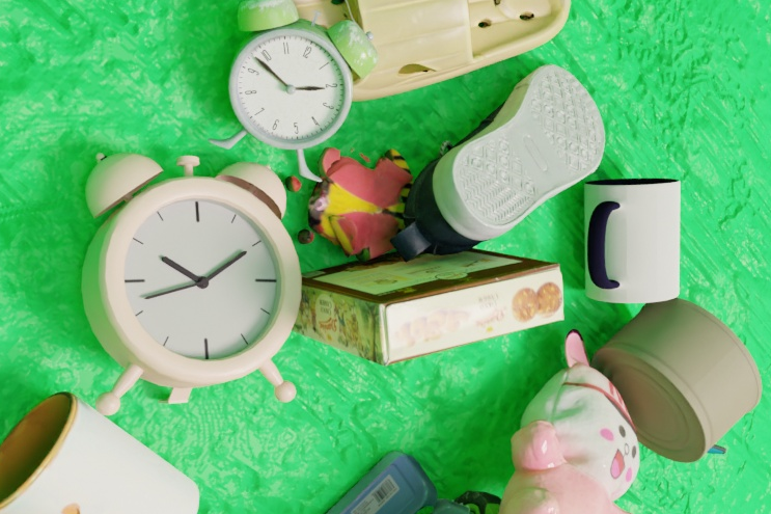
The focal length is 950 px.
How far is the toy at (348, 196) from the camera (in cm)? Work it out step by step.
Edge pixels: (391, 149), (360, 259)
Real size across the view ≈ 8.3 cm
Apparent size = √((391 - 360)² + (259 - 149)²) = 114 px
Distance = focal length × real size / apparent size = 950 × 8.3 / 114 = 69.2 cm
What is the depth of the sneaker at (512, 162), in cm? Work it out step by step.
Edge pixels: (399, 254), (591, 95)
Real size across the view ≈ 18.9 cm
Apparent size = √((591 - 399)² + (254 - 95)²) = 249 px
Distance = focal length × real size / apparent size = 950 × 18.9 / 249 = 72.1 cm
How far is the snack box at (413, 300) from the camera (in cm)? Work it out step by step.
Edge pixels: (295, 329), (561, 271)
Real size across the view ≈ 18.9 cm
Apparent size = √((561 - 295)² + (329 - 271)²) = 272 px
Distance = focal length × real size / apparent size = 950 × 18.9 / 272 = 66.0 cm
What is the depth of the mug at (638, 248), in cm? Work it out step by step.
Edge pixels: (631, 179), (631, 303)
Real size across the view ≈ 10.4 cm
Apparent size = 303 - 179 = 124 px
Distance = focal length × real size / apparent size = 950 × 10.4 / 124 = 79.7 cm
